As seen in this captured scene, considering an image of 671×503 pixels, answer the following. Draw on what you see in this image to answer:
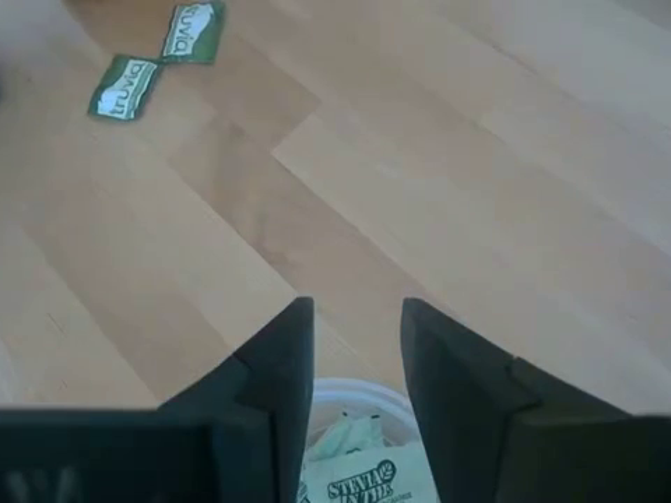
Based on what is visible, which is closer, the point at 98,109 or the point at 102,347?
the point at 102,347

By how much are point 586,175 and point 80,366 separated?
0.958 ft

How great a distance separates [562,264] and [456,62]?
5.32 inches

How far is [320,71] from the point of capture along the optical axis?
28.6 cm

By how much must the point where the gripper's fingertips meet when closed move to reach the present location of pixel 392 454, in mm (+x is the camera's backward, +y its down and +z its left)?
(-69, 61, -17)

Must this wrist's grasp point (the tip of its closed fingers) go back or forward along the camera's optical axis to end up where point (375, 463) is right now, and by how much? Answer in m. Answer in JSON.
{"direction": "forward", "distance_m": 0.069}

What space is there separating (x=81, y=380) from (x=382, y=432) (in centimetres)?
16.3

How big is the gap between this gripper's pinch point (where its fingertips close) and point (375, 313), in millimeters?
126

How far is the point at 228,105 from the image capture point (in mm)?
285

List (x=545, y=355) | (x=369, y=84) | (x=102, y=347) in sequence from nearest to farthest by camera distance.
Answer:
(x=545, y=355) → (x=102, y=347) → (x=369, y=84)

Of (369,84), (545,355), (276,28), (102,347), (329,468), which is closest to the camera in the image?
(329,468)

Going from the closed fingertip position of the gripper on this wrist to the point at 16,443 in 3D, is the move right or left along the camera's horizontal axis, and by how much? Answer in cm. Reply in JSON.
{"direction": "left", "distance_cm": 2.9}

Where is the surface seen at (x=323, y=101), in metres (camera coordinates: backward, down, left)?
(-0.278, -0.092, 0.008)

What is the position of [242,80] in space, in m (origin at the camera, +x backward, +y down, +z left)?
(-0.290, -0.111, 0.060)

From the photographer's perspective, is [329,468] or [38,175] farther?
[38,175]

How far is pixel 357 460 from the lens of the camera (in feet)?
0.592

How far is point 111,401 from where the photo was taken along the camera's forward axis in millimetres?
233

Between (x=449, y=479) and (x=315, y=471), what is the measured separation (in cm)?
11.6

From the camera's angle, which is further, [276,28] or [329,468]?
[276,28]

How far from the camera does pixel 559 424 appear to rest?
0.055 meters

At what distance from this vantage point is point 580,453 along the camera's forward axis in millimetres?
47

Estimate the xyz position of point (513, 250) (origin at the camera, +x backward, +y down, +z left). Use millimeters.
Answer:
(-237, 0, -91)

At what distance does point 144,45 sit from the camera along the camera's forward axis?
30.9cm

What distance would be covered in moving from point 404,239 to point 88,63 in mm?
254

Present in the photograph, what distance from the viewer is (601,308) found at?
0.224m

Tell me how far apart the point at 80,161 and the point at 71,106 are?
46mm

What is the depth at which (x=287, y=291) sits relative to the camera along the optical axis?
9.56 inches
